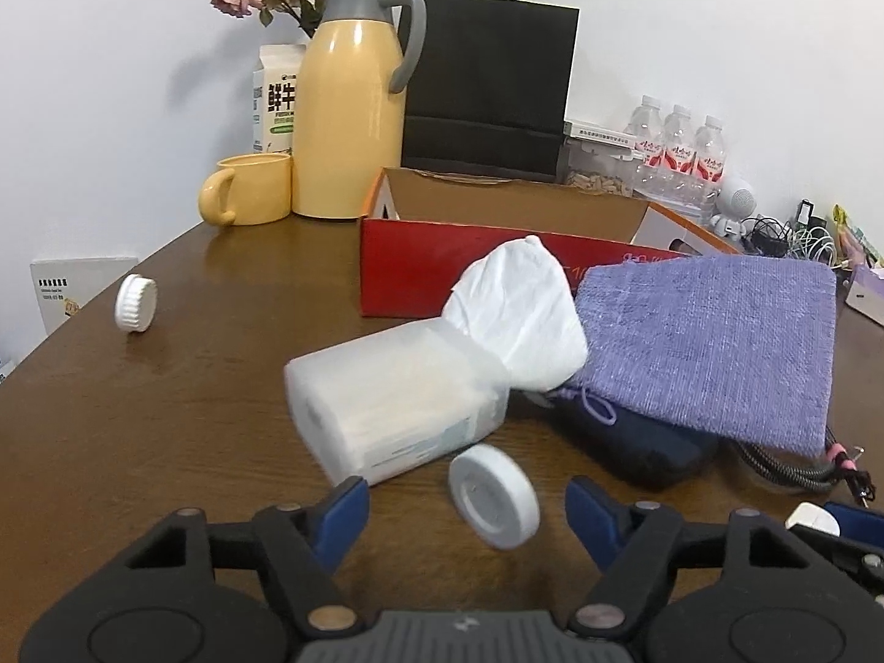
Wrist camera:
In image terms, the vertical direction the red cardboard box at 427,226 must move to reach the white cap at 492,492 is down.
the white cap at 492,492 is the destination; in depth from the camera, the red cardboard box at 427,226 goes closer
